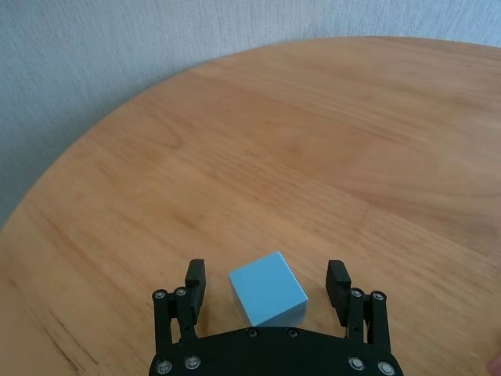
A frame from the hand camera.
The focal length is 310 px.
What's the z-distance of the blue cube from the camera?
The depth is 14.9 centimeters.
